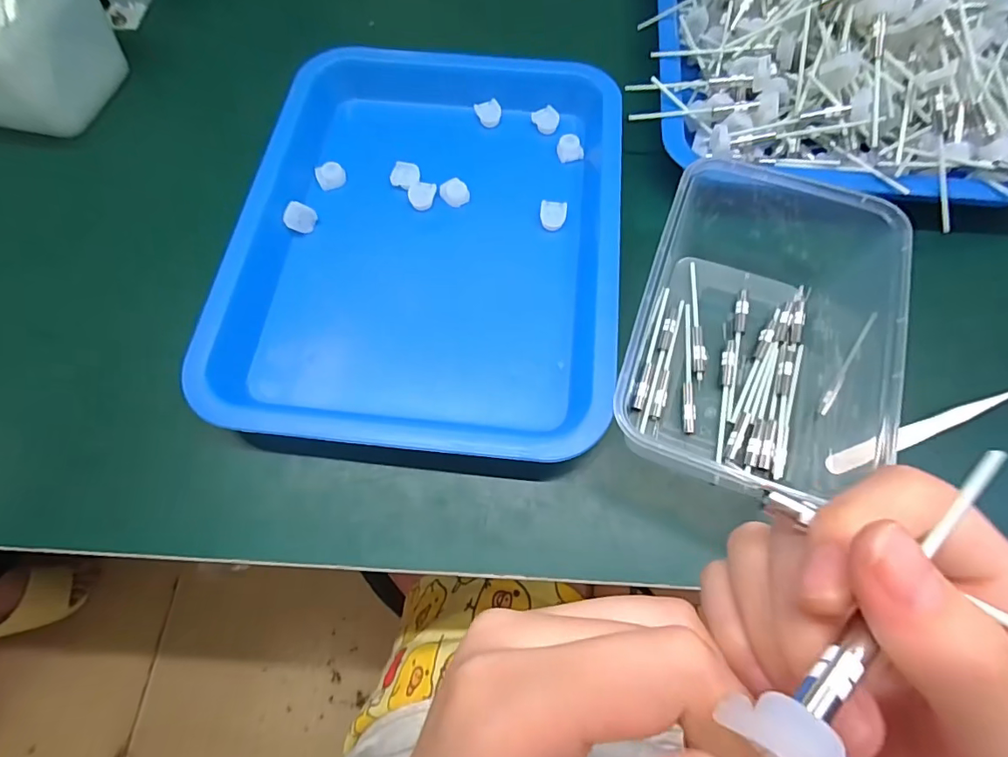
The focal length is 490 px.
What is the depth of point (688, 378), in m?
0.276
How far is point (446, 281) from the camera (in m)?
0.290
